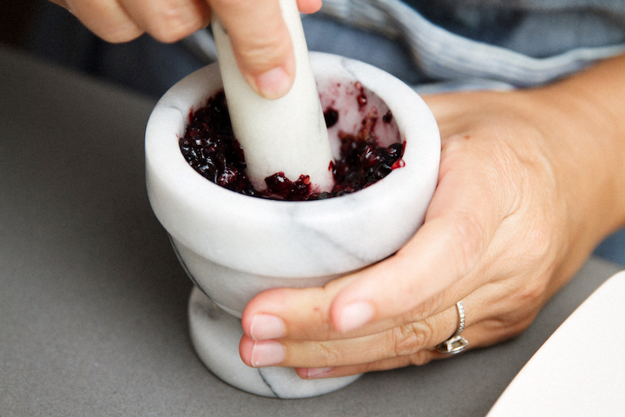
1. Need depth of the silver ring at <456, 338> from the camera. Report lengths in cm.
29.0 cm
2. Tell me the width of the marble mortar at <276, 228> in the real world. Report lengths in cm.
10.0 cm
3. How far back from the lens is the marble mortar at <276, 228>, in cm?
22.5 cm
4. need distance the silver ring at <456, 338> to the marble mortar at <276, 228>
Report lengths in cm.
10.3 cm
